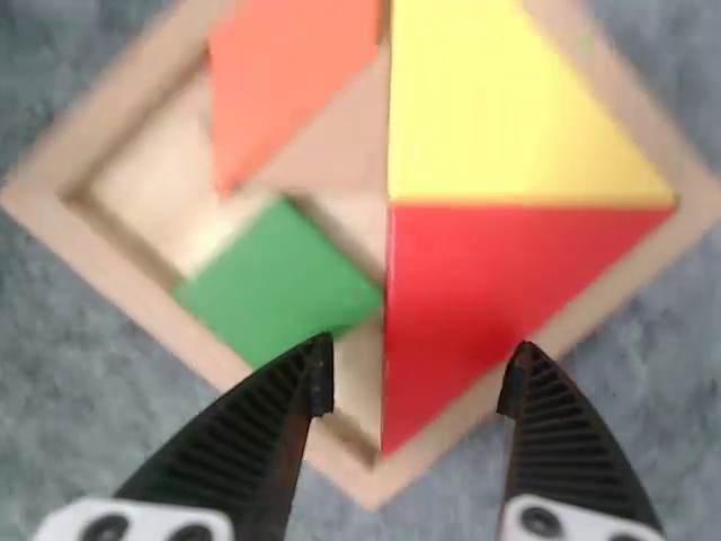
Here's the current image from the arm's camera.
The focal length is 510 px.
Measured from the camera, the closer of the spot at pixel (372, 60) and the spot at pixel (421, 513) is the spot at pixel (372, 60).
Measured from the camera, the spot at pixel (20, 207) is 4.4 inches away.
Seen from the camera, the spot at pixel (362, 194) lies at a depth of 4.5 inches.
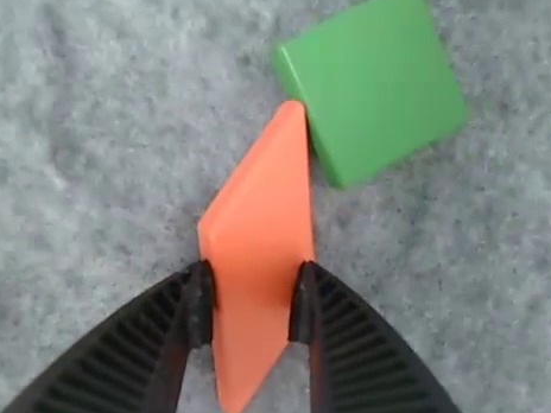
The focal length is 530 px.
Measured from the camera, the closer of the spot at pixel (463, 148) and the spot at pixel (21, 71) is the spot at pixel (21, 71).
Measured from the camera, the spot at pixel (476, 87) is 5.4 inches away.
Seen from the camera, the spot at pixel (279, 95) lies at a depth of 4.9 inches.
